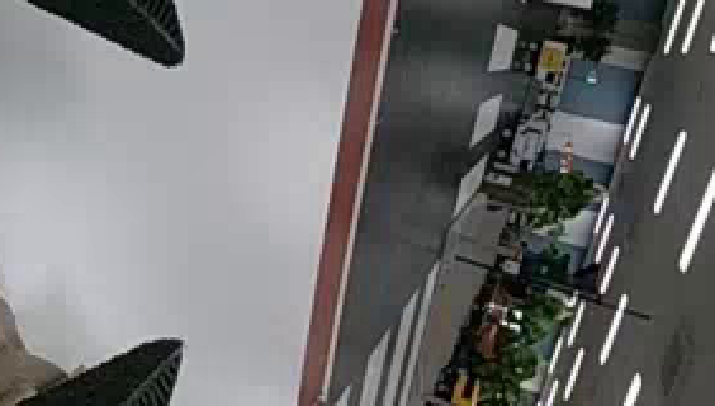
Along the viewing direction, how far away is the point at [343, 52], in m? Its depth is about 0.502 metres.
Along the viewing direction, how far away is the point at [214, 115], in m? Its depth is about 0.349 metres.
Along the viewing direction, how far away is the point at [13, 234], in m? Its depth is about 0.244 metres.
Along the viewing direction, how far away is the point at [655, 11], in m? Its depth is about 11.965 metres.
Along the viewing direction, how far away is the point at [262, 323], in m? Its depth is about 0.506 metres.
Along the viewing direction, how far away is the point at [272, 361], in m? Its depth is about 0.553 metres.
